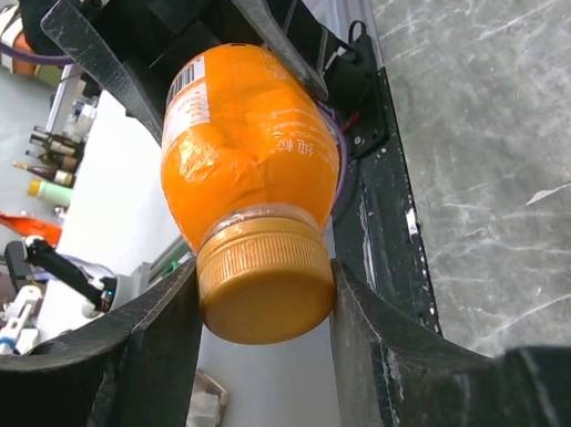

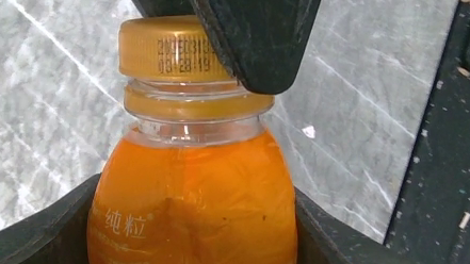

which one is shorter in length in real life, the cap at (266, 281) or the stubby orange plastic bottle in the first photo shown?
The cap.

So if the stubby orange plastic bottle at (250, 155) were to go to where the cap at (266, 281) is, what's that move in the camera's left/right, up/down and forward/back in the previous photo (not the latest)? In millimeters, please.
6 millimeters to the right, 36 millimeters down, 21 millimeters back.

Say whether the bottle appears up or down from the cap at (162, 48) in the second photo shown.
Down.

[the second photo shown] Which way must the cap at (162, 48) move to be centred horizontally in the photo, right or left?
Right.

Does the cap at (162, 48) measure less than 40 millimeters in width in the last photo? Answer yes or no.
Yes.

